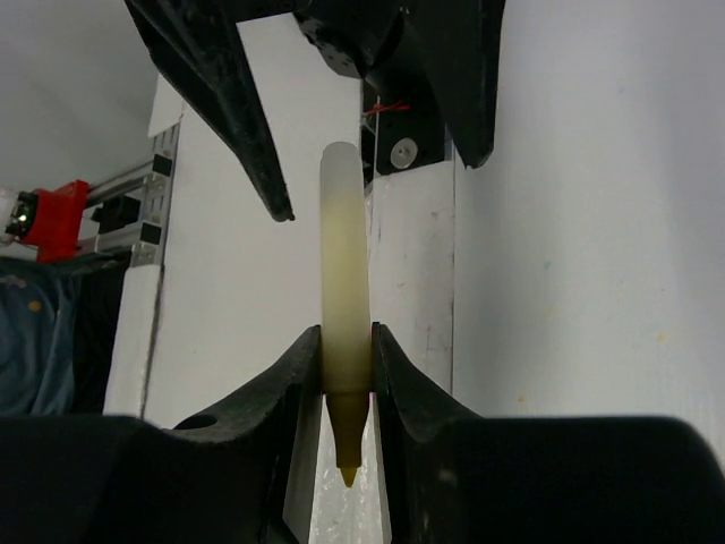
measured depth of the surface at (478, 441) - 1.3 inches
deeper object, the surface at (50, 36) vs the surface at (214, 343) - the surface at (50, 36)
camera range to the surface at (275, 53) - 23.8 inches
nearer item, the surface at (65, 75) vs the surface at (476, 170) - the surface at (476, 170)
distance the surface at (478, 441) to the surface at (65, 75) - 58.9 inches
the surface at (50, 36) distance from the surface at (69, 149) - 16.7 inches
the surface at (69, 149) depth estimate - 55.4 inches
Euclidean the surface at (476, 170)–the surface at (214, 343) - 15.2 inches
